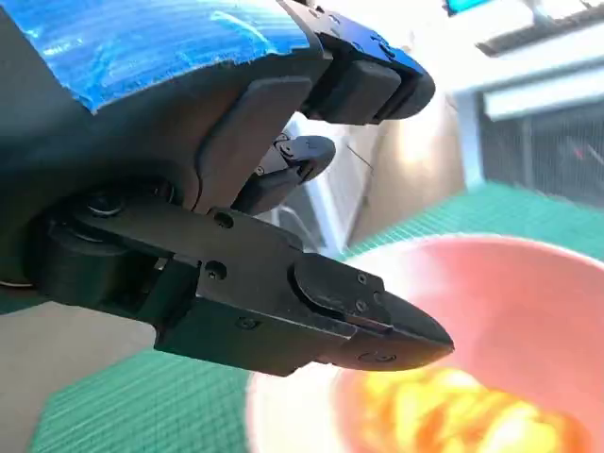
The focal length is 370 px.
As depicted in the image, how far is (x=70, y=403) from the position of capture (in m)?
0.363

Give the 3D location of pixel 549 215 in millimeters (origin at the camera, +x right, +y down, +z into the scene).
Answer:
(267, -14, 393)

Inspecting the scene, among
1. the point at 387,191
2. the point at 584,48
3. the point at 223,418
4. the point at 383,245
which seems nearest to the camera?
the point at 223,418

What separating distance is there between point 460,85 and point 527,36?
0.658 ft

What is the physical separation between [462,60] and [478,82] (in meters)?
0.123

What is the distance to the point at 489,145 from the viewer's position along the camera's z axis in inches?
37.50

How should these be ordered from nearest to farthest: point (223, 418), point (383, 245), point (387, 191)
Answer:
1. point (223, 418)
2. point (383, 245)
3. point (387, 191)

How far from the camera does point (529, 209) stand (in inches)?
16.34

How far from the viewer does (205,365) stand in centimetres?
35.2

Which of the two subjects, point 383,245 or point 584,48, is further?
point 584,48

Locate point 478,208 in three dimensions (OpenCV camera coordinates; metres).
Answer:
(0.218, -0.025, 0.451)

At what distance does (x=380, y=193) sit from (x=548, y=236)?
4.940 ft

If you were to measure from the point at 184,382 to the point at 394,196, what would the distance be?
1580 millimetres

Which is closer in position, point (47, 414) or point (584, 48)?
point (47, 414)

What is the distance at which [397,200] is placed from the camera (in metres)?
1.745

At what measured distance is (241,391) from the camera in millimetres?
312

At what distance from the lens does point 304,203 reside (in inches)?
55.86

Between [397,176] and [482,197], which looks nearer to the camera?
[482,197]

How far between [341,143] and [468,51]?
0.713 metres

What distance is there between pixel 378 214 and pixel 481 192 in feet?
3.979

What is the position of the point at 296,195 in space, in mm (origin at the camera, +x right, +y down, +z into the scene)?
(-15, -125, 1406)

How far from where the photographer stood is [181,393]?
330 millimetres

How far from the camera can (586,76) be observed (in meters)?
0.782
